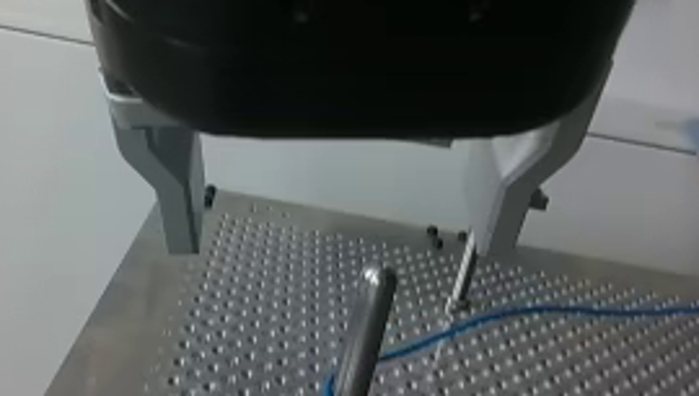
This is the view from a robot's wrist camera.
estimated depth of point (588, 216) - 123cm
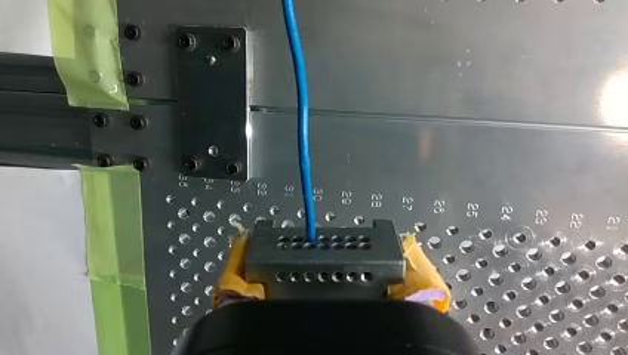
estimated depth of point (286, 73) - 28cm
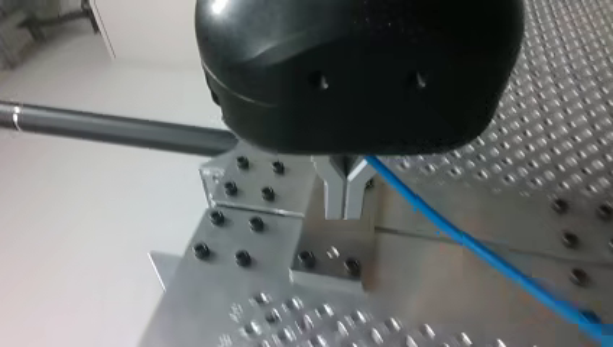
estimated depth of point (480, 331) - 26cm
